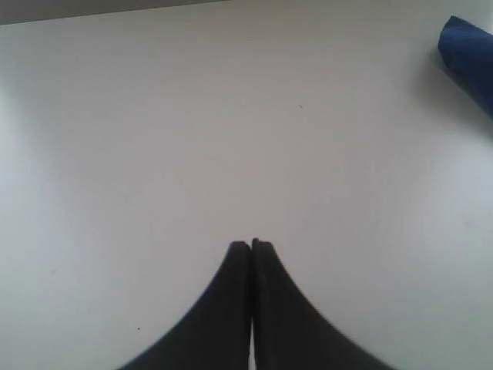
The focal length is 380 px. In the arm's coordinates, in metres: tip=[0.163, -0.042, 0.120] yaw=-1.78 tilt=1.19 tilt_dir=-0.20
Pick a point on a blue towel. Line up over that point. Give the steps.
Blue towel: at (469, 58)
Spot straight below the gripper: below the image
Error right in the image ≈ 0.236 m
Error up in the image ≈ 0.317 m
Image right, in the arm's axes = (cos(yaw), sin(yaw)) = (cos(-1.78), sin(-1.78)) = (-0.208, -0.978)
Image up, in the arm's axes = (-sin(yaw), cos(yaw)) = (0.978, -0.208)
Move = error right × image right + error up × image up = 0.236 × (-0.208, -0.978) + 0.317 × (0.978, -0.208) = (0.261, -0.297) m
Target = tip + move = (0.163, -0.042) + (0.261, -0.297) = (0.424, -0.339) m
Length of the move = √(0.261² + (-0.297)²) = 0.395 m
Lined up to begin with (within 0.02 m)? 0.395 ≥ 0.02, so no
